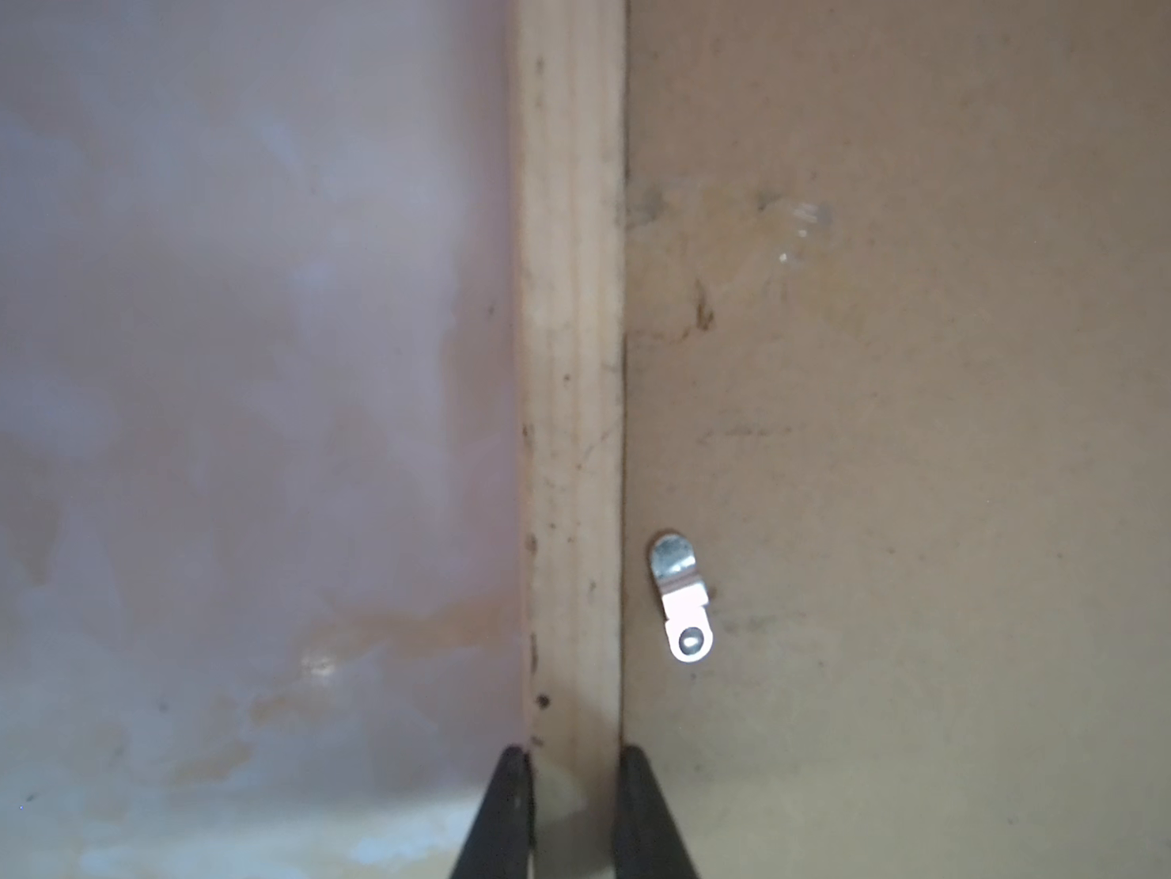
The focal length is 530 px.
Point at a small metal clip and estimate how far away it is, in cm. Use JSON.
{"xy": [671, 556], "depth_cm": 10.1}
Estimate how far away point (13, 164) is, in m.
0.077
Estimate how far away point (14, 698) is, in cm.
9.1
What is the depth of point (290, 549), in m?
0.093
